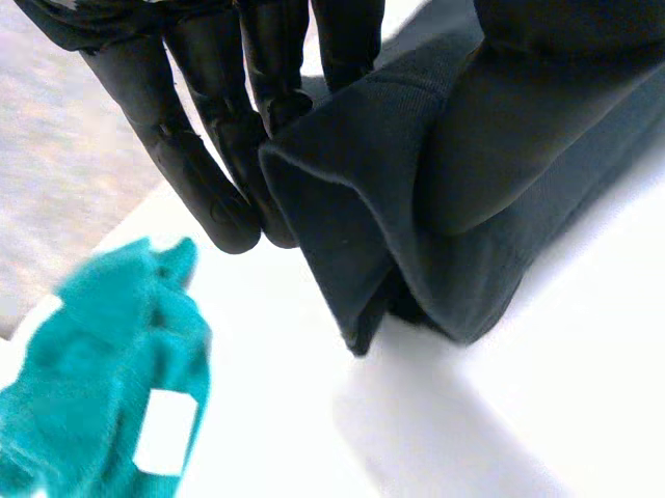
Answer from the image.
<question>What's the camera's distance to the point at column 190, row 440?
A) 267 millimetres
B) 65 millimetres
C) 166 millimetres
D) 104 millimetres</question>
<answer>A) 267 millimetres</answer>
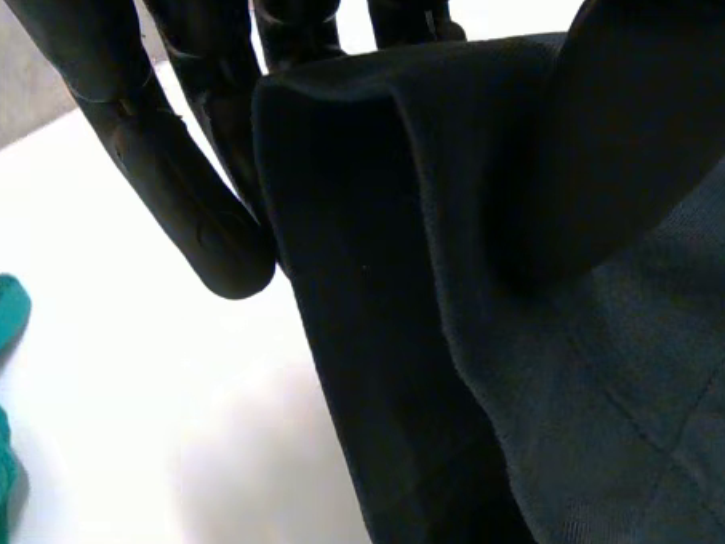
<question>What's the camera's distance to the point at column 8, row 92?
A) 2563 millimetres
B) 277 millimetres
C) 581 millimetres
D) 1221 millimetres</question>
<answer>C) 581 millimetres</answer>
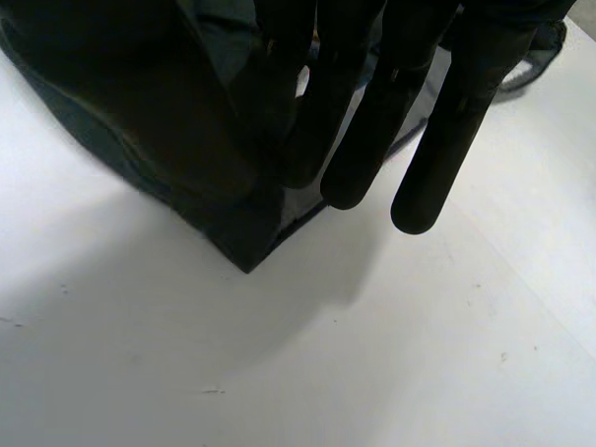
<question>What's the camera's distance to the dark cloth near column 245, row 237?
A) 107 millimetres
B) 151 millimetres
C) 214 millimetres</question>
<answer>B) 151 millimetres</answer>
